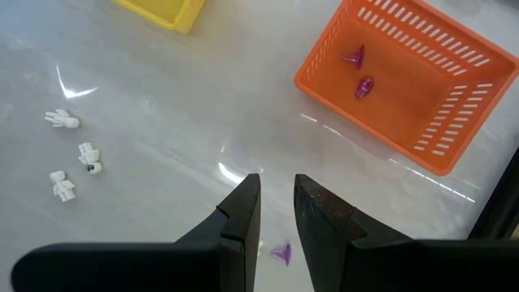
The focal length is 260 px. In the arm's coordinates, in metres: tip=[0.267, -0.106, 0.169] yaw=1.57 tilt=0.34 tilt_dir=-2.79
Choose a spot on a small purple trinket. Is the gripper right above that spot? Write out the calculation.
Small purple trinket: at (365, 88)
Where the gripper would land: (287, 156)
Offset right in the image ≈ 0.079 m
Offset up in the image ≈ 0.071 m
Image right, in the arm's axes = (cos(yaw), sin(yaw)) = (cos(1.57), sin(1.57)) = (0.001, 1.000)
Image up, in the arm's axes = (-sin(yaw), cos(yaw)) = (-1.000, 0.001)
Move = offset right × image right + offset up × image up = 0.079 × (0.001, 1.000) + 0.071 × (-1.000, 0.001) = (-0.071, 0.079) m
Goal = tip + move = (0.267, -0.106) + (-0.071, 0.079) = (0.196, -0.027) m
Distance to move = √((-0.071)² + 0.079²) = 0.106 m
Lined up (within 0.02 m)? 0.106 ≥ 0.02, so no
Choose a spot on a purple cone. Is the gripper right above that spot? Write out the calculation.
Purple cone: at (281, 251)
Where the gripper would land: (287, 156)
Offset right in the image ≈ -0.005 m
Offset up in the image ≈ -0.106 m
Image right, in the arm's axes = (cos(yaw), sin(yaw)) = (cos(1.57), sin(1.57)) = (0.001, 1.000)
Image up, in the arm's axes = (-sin(yaw), cos(yaw)) = (-1.000, 0.001)
Move = offset right × image right + offset up × image up = -0.005 × (0.001, 1.000) + (-0.106) × (-1.000, 0.001) = (0.106, -0.005) m
Goal = tip + move = (0.267, -0.106) + (0.106, -0.005) = (0.373, -0.111) m
Distance to move = √(0.106² + (-0.005)²) = 0.106 m
Lined up (within 0.02 m)? 0.106 ≥ 0.02, so no
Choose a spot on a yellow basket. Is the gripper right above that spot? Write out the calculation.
Yellow basket: at (181, 19)
Where the gripper would land: (287, 156)
Offset right in the image ≈ -0.091 m
Offset up in the image ≈ 0.122 m
Image right, in the arm's axes = (cos(yaw), sin(yaw)) = (cos(1.57), sin(1.57)) = (0.001, 1.000)
Image up, in the arm's axes = (-sin(yaw), cos(yaw)) = (-1.000, 0.001)
Move = offset right × image right + offset up × image up = -0.091 × (0.001, 1.000) + 0.122 × (-1.000, 0.001) = (-0.122, -0.091) m
Goal = tip + move = (0.267, -0.106) + (-0.122, -0.091) = (0.145, -0.197) m
Distance to move = √((-0.122)² + (-0.091)²) = 0.152 m
Lined up (within 0.02 m)? 0.152 ≥ 0.02, so no
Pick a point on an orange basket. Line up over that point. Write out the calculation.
Orange basket: at (443, 73)
Where the gripper would land: (287, 156)
Offset right in the image ≈ 0.157 m
Offset up in the image ≈ 0.085 m
Image right, in the arm's axes = (cos(yaw), sin(yaw)) = (cos(1.57), sin(1.57)) = (0.001, 1.000)
Image up, in the arm's axes = (-sin(yaw), cos(yaw)) = (-1.000, 0.001)
Move = offset right × image right + offset up × image up = 0.157 × (0.001, 1.000) + 0.085 × (-1.000, 0.001) = (-0.085, 0.157) m
Goal = tip + move = (0.267, -0.106) + (-0.085, 0.157) = (0.182, 0.051) m
Distance to move = √((-0.085)² + 0.157²) = 0.179 m
Lined up already (within 0.02 m)? 0.179 ≥ 0.02, so no
